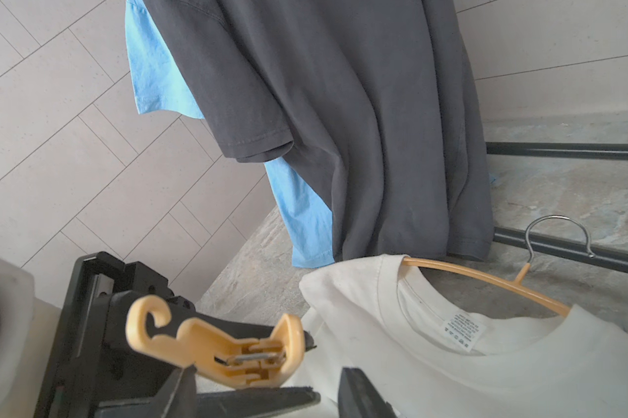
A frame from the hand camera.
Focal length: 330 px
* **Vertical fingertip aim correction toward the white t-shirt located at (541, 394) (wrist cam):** down
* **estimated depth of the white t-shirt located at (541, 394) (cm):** 24.3
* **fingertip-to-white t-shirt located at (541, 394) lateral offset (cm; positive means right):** 20.2
